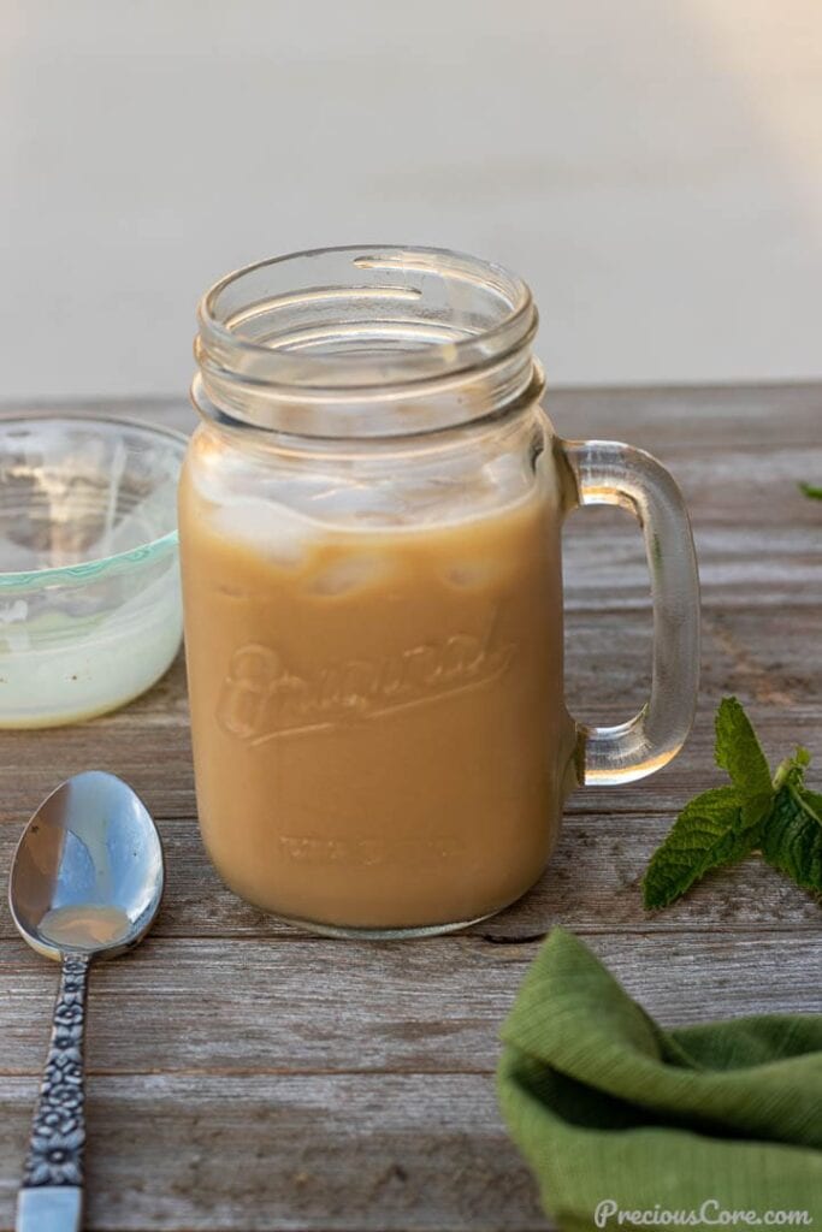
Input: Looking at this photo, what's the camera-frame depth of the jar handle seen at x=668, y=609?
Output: In this image, the depth of the jar handle seen at x=668, y=609 is roughly 51.9 centimeters.
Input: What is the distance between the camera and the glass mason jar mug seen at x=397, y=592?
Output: The glass mason jar mug seen at x=397, y=592 sits 47.6 centimeters from the camera.
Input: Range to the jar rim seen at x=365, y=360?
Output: The z-distance from the camera to the jar rim seen at x=365, y=360 is 46.4 centimeters.
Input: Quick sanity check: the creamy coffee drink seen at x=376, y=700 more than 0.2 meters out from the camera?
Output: yes
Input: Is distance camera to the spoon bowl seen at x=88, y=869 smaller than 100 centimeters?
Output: yes
